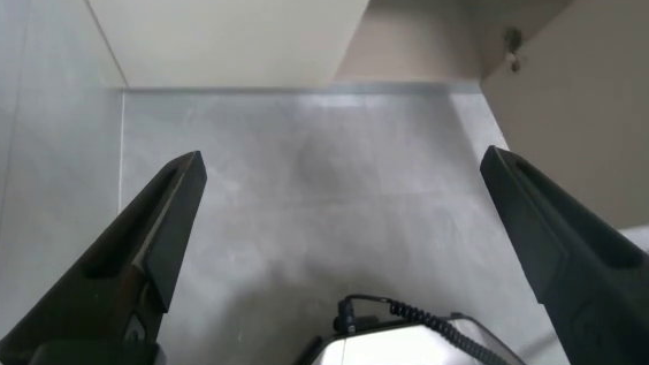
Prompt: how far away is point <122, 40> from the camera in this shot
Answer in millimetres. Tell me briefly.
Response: Point <122, 40> lies at roughly 535 mm from the camera.

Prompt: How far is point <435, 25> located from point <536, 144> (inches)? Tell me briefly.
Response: The 3D distance between point <435, 25> and point <536, 144> comes to 13.4 in.

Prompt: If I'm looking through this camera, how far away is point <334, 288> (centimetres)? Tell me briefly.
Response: The range from the camera to point <334, 288> is 73.7 cm.

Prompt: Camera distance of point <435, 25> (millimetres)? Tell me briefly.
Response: The distance from the camera to point <435, 25> is 848 mm.

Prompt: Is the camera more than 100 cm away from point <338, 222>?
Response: no

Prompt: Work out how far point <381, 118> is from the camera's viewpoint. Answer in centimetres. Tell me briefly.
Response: Looking through the camera, point <381, 118> is about 87.3 cm away.

